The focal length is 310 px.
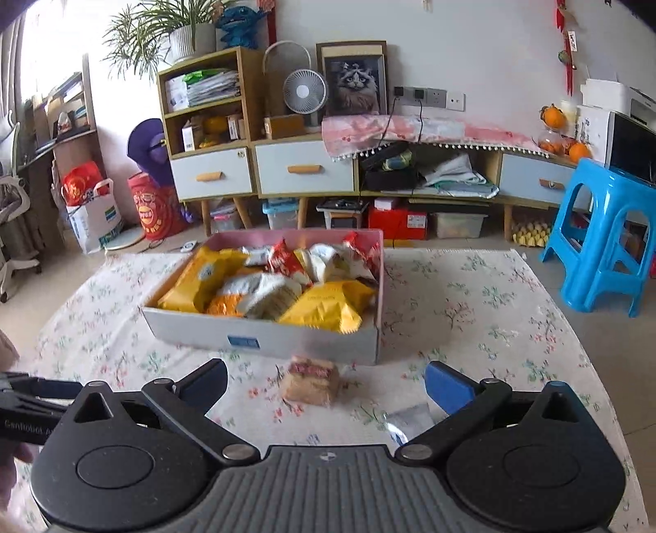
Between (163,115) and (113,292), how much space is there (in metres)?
0.962

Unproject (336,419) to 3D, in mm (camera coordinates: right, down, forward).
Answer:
(6, 102, 227)

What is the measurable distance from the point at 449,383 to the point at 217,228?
1.371 m

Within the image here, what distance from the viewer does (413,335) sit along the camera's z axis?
11.80 inches

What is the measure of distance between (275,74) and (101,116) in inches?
46.45

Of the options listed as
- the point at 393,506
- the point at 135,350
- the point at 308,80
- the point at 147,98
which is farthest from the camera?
the point at 147,98

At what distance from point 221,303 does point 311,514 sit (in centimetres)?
28.1

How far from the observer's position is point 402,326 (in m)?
0.311

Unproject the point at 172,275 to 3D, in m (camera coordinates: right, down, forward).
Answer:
(-0.192, -0.018, 0.338)

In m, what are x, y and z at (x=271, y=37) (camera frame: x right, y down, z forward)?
(-0.250, -1.086, 0.961)

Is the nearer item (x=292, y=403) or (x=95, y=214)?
(x=292, y=403)

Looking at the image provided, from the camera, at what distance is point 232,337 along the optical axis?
0.907 ft

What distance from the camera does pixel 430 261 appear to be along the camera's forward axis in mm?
415

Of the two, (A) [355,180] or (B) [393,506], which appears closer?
(B) [393,506]

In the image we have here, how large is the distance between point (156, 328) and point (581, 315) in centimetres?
109.5

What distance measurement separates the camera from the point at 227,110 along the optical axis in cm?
111.1

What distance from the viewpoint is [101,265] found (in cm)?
123.3

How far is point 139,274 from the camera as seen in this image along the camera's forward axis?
1.467 ft

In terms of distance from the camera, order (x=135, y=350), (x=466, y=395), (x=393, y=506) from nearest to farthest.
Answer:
(x=393, y=506) < (x=466, y=395) < (x=135, y=350)

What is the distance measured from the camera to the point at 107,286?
0.428m

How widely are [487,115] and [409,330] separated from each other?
1.240m

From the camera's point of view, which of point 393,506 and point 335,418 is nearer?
point 393,506

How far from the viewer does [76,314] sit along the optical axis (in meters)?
0.367
